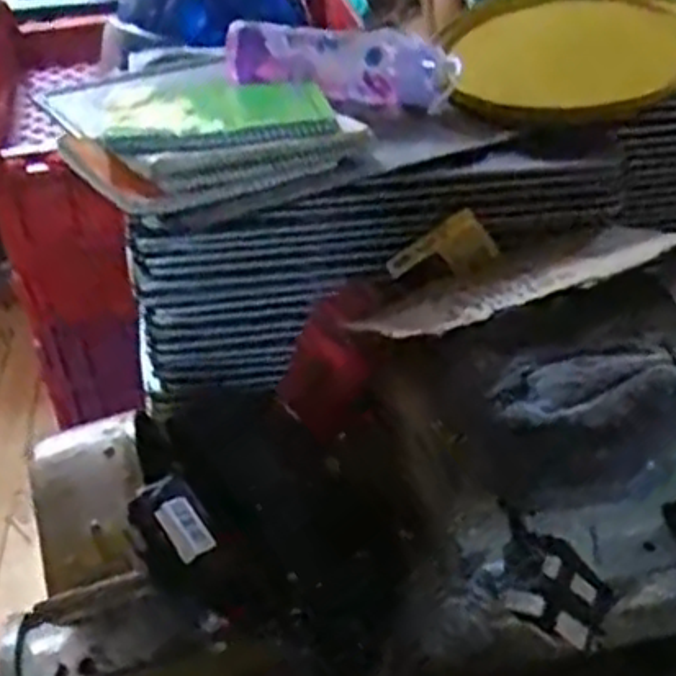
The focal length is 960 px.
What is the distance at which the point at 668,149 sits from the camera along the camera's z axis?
0.937 metres

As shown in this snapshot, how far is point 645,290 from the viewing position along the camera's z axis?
0.794 metres

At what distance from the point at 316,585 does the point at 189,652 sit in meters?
0.119

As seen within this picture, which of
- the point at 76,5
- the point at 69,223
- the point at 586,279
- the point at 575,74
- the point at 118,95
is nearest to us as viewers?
the point at 586,279

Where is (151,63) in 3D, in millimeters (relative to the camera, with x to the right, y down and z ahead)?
(-201, -297, 1052)

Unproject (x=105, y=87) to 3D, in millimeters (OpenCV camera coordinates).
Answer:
(-243, -262, 1022)

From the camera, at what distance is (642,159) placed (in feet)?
3.049

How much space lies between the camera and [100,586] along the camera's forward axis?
72.5 centimetres

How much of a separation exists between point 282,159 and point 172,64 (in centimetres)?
31.8

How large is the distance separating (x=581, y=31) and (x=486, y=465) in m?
0.580

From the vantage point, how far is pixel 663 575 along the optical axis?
849 millimetres

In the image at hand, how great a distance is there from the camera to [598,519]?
0.832 meters

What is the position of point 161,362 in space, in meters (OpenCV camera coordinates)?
(-0.167, 0.023, 0.920)

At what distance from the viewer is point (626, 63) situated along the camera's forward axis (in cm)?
112.3

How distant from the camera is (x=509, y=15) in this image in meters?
1.100

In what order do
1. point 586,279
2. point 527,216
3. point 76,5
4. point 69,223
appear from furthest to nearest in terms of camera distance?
point 76,5 > point 69,223 > point 527,216 > point 586,279

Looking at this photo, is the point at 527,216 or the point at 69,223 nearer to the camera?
the point at 527,216

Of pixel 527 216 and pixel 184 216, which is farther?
pixel 527 216

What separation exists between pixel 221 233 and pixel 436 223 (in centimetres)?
19.3

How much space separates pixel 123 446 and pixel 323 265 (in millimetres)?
240

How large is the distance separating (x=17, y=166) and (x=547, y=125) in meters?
0.716

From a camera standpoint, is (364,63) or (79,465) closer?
(79,465)

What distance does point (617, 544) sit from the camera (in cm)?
84.7
